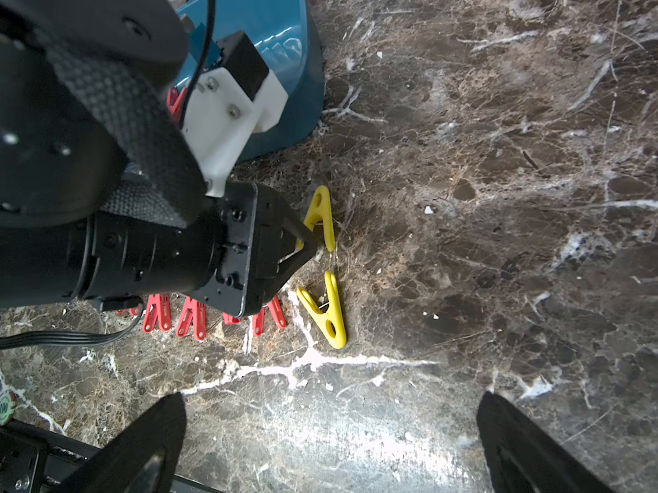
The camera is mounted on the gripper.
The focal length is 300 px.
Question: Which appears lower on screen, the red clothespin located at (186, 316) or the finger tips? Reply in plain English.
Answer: In the camera image, the finger tips appear lower than the red clothespin located at (186, 316).

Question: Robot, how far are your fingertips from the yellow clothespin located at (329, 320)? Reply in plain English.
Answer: About 14.8 cm.

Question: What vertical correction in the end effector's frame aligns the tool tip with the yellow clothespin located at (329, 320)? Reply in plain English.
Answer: You'd move 7.7 cm down.

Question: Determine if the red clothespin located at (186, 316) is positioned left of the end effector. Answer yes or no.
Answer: Yes.

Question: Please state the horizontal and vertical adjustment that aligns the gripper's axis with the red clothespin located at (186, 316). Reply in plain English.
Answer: Move the gripper 15.0 cm left and 11.7 cm down.

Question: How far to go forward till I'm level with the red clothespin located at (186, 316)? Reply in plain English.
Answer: 17.6 cm or so.

